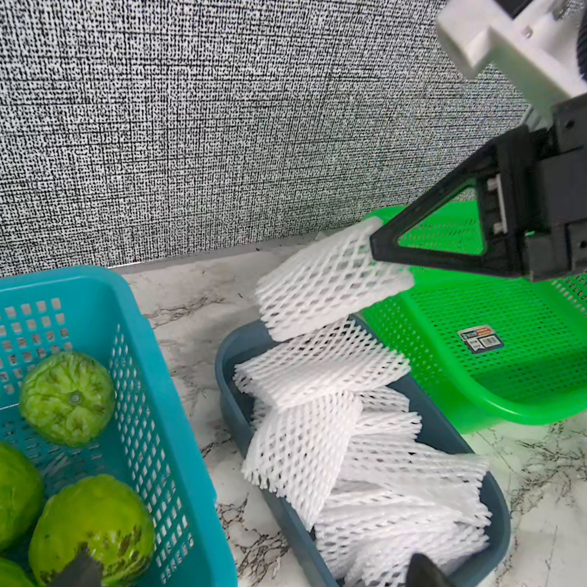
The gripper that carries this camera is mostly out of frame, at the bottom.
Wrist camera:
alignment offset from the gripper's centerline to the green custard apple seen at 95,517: left by 8.6 centimetres, then down by 9.8 centimetres
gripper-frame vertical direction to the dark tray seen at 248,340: down
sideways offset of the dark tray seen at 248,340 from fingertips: right by 0.5 centimetres
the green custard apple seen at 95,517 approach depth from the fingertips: 10.1 centimetres
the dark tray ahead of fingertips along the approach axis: 25.8 centimetres
